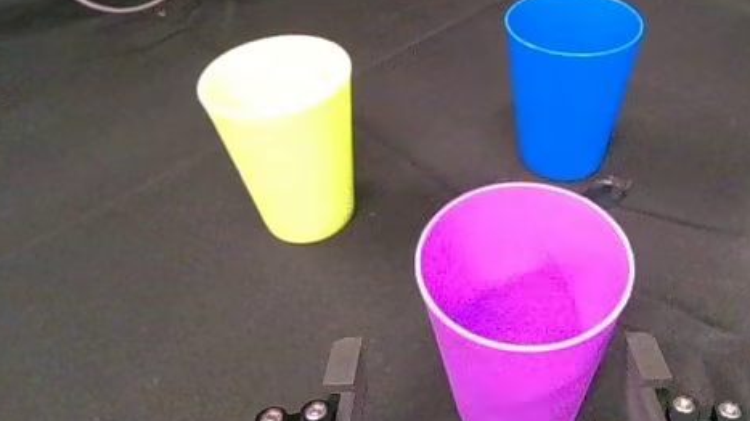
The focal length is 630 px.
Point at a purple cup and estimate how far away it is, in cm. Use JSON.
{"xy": [522, 264], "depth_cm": 22.8}
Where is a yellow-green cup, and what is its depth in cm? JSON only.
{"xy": [273, 95], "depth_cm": 29.3}
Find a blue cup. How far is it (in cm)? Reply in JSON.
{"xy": [572, 40], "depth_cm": 33.2}
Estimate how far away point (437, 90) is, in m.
0.400
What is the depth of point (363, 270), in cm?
28.9
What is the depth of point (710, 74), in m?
0.403
